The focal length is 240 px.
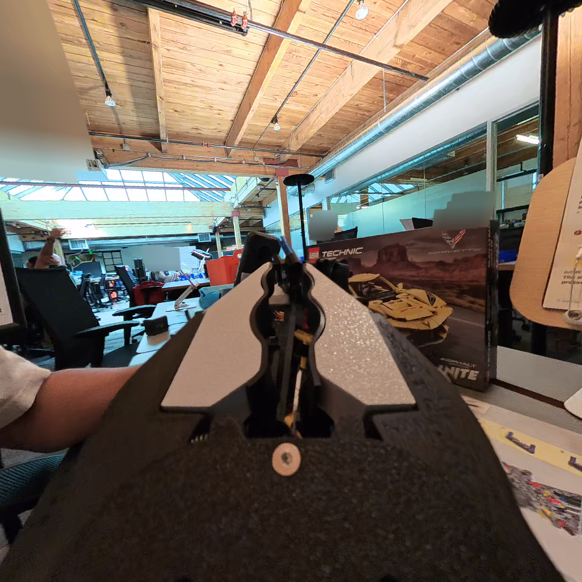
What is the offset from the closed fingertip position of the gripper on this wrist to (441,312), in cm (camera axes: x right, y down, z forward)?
(25.1, 5.1, 25.4)

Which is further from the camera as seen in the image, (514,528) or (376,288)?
(376,288)

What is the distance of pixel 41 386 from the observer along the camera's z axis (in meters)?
0.326

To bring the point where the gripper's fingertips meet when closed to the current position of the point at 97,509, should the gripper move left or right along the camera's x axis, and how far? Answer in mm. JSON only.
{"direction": "left", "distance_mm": 34}

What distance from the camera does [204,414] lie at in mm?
62

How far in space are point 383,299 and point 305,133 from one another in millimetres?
5148

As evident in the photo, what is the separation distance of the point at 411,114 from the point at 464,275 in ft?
12.590

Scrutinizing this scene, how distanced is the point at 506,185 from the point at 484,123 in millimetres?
927

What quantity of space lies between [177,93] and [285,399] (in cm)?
477.3

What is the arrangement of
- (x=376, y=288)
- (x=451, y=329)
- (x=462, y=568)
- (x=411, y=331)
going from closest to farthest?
1. (x=462, y=568)
2. (x=451, y=329)
3. (x=411, y=331)
4. (x=376, y=288)

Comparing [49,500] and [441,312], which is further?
[441,312]

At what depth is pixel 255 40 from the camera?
284.5 centimetres

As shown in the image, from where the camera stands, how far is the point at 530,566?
4.0 centimetres

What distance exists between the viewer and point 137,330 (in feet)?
6.906

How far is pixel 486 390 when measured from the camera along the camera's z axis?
0.377 m

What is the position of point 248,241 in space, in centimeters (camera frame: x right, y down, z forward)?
(-5.1, -6.0, 29.6)

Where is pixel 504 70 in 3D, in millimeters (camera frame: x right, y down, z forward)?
(2546, -2633, 2916)

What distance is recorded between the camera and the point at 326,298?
0.103m

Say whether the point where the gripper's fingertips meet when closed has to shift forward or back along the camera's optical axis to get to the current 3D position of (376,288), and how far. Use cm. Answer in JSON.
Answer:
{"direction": "forward", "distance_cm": 34.3}

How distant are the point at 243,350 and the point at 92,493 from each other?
0.044m

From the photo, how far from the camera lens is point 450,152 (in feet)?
12.566

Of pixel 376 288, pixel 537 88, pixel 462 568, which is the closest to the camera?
pixel 462 568

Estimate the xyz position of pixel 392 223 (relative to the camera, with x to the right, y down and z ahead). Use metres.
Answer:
(2.003, -1.329, 4.810)

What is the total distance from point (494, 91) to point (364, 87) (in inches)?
69.59

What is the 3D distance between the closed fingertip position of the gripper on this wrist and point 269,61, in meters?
3.866

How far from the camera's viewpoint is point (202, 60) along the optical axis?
9.950ft

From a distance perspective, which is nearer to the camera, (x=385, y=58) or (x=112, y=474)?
(x=112, y=474)
